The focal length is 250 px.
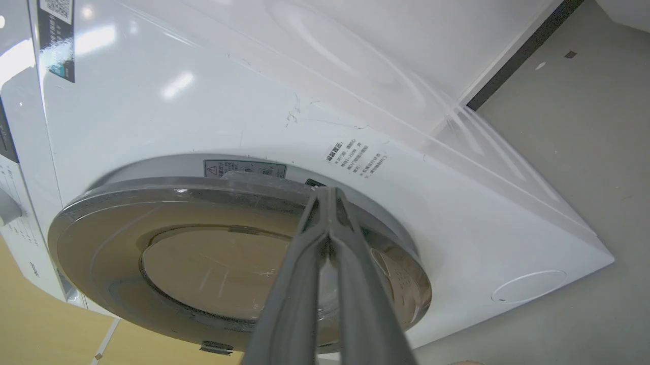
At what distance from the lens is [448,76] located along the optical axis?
2.198 feet

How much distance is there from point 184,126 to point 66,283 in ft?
1.50

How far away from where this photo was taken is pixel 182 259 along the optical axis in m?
0.35

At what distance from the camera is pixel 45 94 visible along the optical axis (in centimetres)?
18.3

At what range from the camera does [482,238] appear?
0.30 meters

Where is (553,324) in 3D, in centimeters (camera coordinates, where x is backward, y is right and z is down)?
(-40.4, 39.0, 24.8)

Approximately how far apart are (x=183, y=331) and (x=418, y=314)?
42.0 centimetres

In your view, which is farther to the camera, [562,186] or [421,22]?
[421,22]

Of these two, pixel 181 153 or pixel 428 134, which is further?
pixel 428 134

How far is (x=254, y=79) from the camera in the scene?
173 millimetres

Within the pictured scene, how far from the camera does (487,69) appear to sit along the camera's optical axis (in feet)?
2.15

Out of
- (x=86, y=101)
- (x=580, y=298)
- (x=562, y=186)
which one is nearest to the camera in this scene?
(x=86, y=101)

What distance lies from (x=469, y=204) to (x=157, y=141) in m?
0.30

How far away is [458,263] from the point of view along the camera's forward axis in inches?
13.19

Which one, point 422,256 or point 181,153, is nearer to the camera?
point 181,153

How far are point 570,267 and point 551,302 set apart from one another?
0.383 ft

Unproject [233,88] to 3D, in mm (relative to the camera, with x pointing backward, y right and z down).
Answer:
(-177, -65, -65)

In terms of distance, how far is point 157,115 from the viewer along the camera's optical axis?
7.57 inches

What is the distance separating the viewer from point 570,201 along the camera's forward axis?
45.0 cm

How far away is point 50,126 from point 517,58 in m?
0.90

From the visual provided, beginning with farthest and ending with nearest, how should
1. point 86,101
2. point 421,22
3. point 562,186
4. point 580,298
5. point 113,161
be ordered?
1. point 421,22
2. point 562,186
3. point 580,298
4. point 113,161
5. point 86,101

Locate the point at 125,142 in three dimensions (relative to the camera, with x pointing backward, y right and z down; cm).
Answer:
(-21.0, -17.1, -3.2)

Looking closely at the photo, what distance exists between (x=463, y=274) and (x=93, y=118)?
18.01 inches
